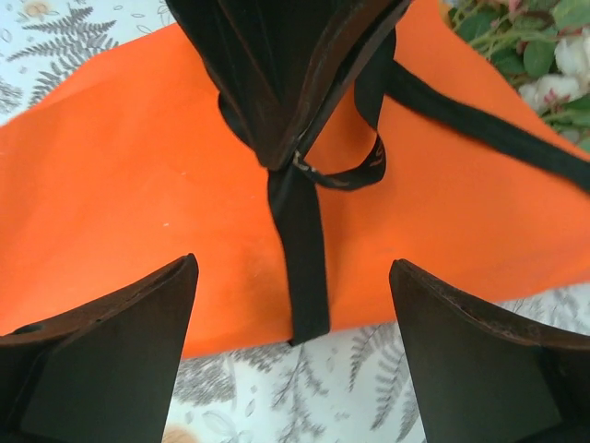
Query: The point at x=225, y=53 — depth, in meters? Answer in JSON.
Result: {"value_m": 0.125}
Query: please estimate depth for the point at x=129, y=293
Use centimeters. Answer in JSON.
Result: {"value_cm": 10.3}
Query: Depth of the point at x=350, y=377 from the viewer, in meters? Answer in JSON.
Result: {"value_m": 0.249}
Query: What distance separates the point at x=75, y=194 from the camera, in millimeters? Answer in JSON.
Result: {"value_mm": 200}
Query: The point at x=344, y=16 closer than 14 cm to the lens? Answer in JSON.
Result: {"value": true}
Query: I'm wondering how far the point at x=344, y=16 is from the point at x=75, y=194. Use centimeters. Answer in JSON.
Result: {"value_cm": 18.2}
